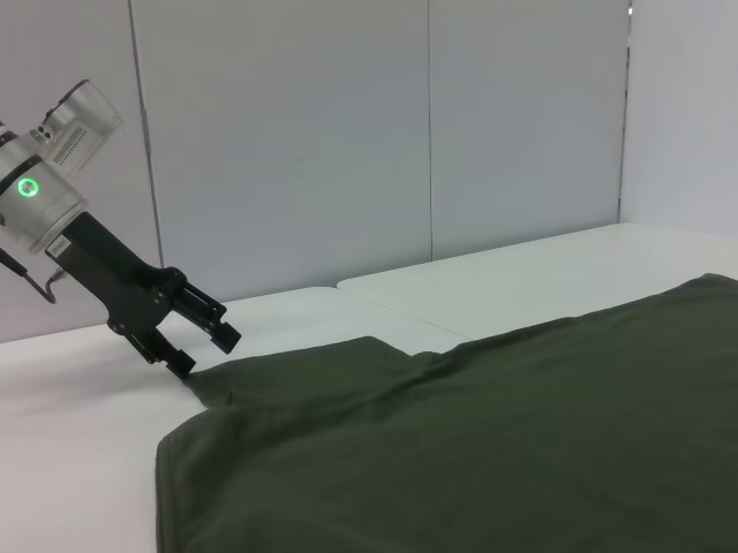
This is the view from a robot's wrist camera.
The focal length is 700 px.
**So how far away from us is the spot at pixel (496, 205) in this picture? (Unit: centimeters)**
Roughly 107.2 cm from the viewpoint.

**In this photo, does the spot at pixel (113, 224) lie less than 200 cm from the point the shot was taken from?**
Yes

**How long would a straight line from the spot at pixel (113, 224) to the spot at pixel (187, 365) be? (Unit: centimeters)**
23.3 cm or so.

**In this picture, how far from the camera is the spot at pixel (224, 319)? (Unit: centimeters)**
Maybe 77.1 cm.

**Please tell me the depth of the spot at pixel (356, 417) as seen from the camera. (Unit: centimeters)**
Roughly 49.7 cm.

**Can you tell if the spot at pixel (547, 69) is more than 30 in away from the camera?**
Yes

